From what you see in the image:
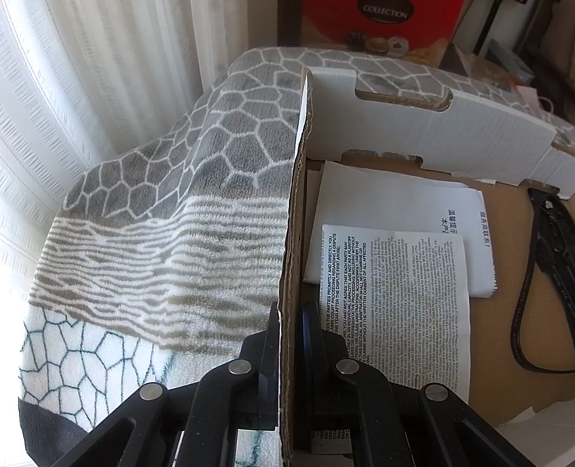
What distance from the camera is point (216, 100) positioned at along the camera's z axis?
218 millimetres

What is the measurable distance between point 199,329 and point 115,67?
0.857ft

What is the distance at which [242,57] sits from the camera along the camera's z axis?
0.774ft

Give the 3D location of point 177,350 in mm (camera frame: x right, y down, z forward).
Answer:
(-54, 56, 124)

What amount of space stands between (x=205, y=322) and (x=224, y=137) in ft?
0.401

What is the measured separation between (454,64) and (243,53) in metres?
0.559

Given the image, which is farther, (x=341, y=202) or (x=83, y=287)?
(x=83, y=287)

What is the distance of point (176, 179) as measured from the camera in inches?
8.74

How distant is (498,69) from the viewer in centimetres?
54.2

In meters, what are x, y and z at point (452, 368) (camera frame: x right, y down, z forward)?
(0.076, 0.063, 0.107)

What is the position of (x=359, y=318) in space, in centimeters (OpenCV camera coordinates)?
(3.1, 3.7, 11.8)

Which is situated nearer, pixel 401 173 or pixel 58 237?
pixel 401 173

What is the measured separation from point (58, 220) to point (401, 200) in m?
0.291

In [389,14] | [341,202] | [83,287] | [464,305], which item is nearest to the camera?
[464,305]

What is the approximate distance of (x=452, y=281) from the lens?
0.403ft

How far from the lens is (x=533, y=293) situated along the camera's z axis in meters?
0.129

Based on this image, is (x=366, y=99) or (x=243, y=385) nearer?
(x=243, y=385)

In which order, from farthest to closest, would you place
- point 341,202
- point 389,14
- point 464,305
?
point 389,14 > point 341,202 > point 464,305

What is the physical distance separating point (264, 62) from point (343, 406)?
263 mm

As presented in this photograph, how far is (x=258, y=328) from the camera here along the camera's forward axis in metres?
0.129

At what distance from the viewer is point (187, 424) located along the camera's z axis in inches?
2.14

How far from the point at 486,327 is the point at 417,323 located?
0.050m

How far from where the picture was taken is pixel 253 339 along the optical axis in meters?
0.094
